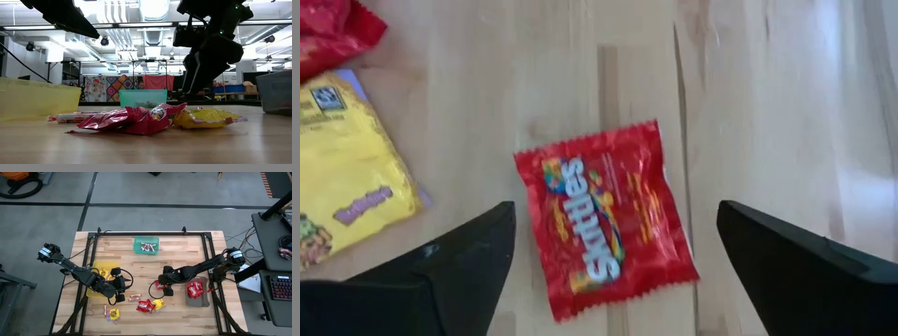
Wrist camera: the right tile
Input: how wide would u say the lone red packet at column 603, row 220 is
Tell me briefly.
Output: I'd estimate 69 mm.
